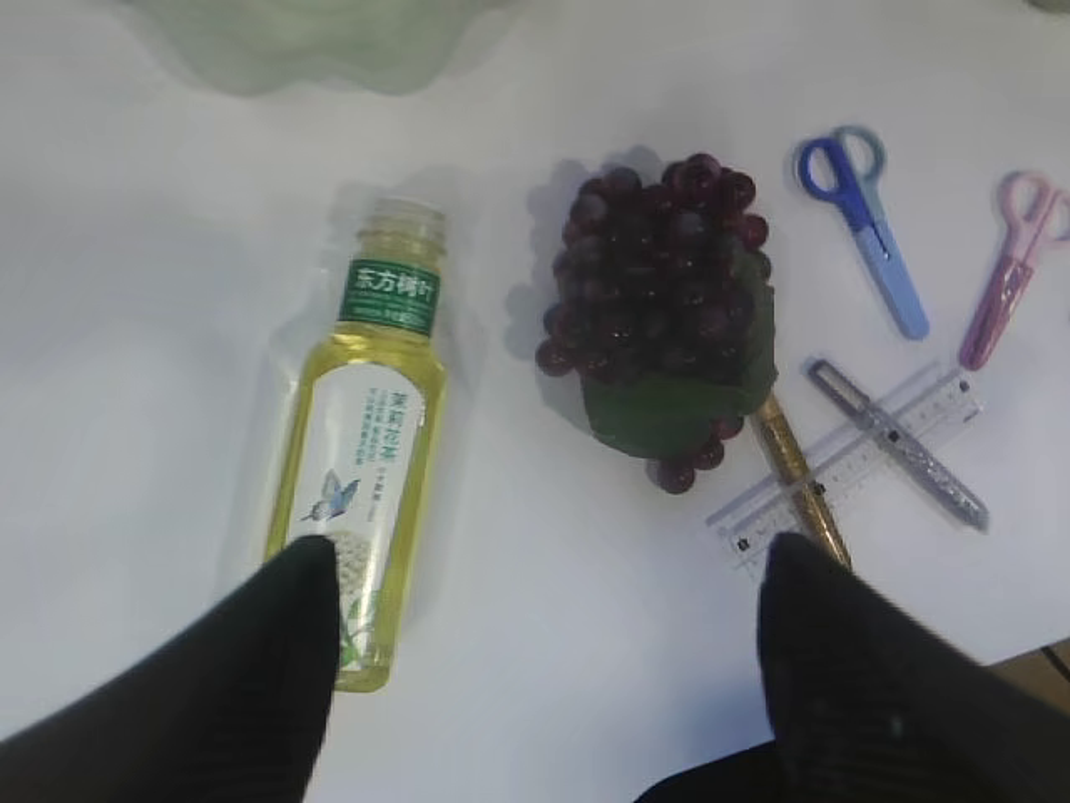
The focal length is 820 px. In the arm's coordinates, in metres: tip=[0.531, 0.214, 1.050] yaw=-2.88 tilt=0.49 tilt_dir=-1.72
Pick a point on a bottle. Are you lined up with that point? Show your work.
Bottle: pixel (373, 380)
Spot straight below the gripper: (431, 491)
Gap right in the image ~ -0.024 m
Gap up in the image ~ 0.045 m
Image right, in the arm's axes = (cos(yaw), sin(yaw)) = (cos(-2.88), sin(-2.88)) = (-0.966, -0.259)
Image up, in the arm's axes = (-sin(yaw), cos(yaw)) = (0.259, -0.966)
Move = gap right * image right + gap up * image up = -0.024 * (-0.966, -0.259) + 0.045 * (0.259, -0.966) = (0.035, -0.037) m
Target = tip + move = (0.531, 0.214) + (0.035, -0.037) = (0.566, 0.177) m
Distance to move = sqrt(0.035**2 + (-0.037)**2) = 0.051 m
Lined up (within 0.02 m)? 0.051 >= 0.02, so no
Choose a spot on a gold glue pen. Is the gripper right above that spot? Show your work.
Gold glue pen: pixel (781, 447)
Spot straight below the gripper: (431, 491)
Gap right in the image ~ 0.180 m
Gap up in the image ~ 0.019 m
Image right, in the arm's axes = (cos(yaw), sin(yaw)) = (cos(-2.88), sin(-2.88)) = (-0.966, -0.259)
Image up, in the arm's axes = (-sin(yaw), cos(yaw)) = (0.259, -0.966)
Move = gap right * image right + gap up * image up = 0.180 * (-0.966, -0.259) + 0.019 * (0.259, -0.966) = (-0.169, -0.065) m
Target = tip + move = (0.531, 0.214) + (-0.169, -0.065) = (0.362, 0.149) m
Distance to move = sqrt((-0.169)**2 + (-0.065)**2) = 0.181 m
Lined up (within 0.02 m)? 0.181 >= 0.02, so no
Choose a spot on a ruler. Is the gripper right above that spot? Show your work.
Ruler: pixel (933, 405)
Spot straight below the gripper: (431, 491)
Gap right in the image ~ 0.271 m
Gap up in the image ~ 0.041 m
Image right, in the arm's axes = (cos(yaw), sin(yaw)) = (cos(-2.88), sin(-2.88)) = (-0.966, -0.259)
Image up, in the arm's axes = (-sin(yaw), cos(yaw)) = (0.259, -0.966)
Move = gap right * image right + gap up * image up = 0.271 * (-0.966, -0.259) + 0.041 * (0.259, -0.966) = (-0.251, -0.110) m
Target = tip + move = (0.531, 0.214) + (-0.251, -0.110) = (0.280, 0.104) m
Distance to move = sqrt((-0.251)**2 + (-0.110)**2) = 0.274 m
Lined up (within 0.02 m)? 0.274 >= 0.02, so no
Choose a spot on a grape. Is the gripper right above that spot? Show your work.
Grape: pixel (552, 358)
Spot straight below the gripper: (431, 491)
Gap right in the image ~ 0.055 m
Gap up in the image ~ 0.058 m
Image right, in the arm's axes = (cos(yaw), sin(yaw)) = (cos(-2.88), sin(-2.88)) = (-0.966, -0.259)
Image up, in the arm's axes = (-sin(yaw), cos(yaw)) = (0.259, -0.966)
Move = gap right * image right + gap up * image up = 0.055 * (-0.966, -0.259) + 0.058 * (0.259, -0.966) = (-0.038, -0.070) m
Target = tip + move = (0.531, 0.214) + (-0.038, -0.070) = (0.493, 0.144) m
Distance to move = sqrt((-0.038)**2 + (-0.070)**2) = 0.080 m
Lined up (within 0.02 m)? 0.080 >= 0.02, so no
